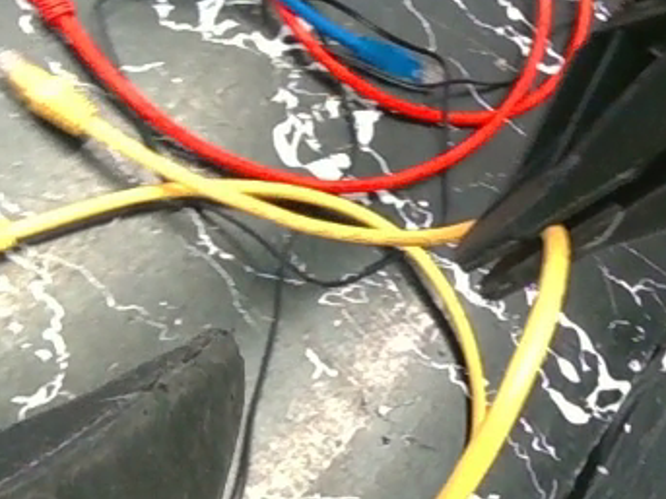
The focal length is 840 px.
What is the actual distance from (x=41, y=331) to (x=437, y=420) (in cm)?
16.5

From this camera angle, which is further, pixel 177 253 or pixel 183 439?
pixel 177 253

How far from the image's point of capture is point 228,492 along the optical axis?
343 mm

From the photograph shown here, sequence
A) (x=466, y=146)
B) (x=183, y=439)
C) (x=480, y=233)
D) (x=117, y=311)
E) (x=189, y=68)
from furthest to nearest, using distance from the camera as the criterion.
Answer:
1. (x=466, y=146)
2. (x=189, y=68)
3. (x=117, y=311)
4. (x=480, y=233)
5. (x=183, y=439)

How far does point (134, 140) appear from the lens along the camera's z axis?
0.355m

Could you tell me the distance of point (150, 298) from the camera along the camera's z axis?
348 mm

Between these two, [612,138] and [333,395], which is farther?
[333,395]

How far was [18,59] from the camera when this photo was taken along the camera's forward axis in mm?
351

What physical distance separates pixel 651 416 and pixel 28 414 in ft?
0.950

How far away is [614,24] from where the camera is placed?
0.715ft

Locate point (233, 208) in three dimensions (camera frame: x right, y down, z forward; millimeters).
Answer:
(-39, -17, 358)

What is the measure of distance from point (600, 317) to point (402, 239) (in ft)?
0.413

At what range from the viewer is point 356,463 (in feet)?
1.183

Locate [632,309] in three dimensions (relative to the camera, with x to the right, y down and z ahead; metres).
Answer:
(0.158, 0.032, 0.425)

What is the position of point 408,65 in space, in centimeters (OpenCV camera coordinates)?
(3.7, -8.7, 39.8)

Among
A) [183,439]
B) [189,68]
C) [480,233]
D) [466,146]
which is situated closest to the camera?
[183,439]

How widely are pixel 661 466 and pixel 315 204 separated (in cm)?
22.5

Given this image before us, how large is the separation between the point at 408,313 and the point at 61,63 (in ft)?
0.577

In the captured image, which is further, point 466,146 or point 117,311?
point 466,146

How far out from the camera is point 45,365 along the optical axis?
33.1 centimetres

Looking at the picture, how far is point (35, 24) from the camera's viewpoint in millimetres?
355

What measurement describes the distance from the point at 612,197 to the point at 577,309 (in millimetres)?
219

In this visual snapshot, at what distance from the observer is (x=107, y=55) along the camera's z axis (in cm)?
36.2
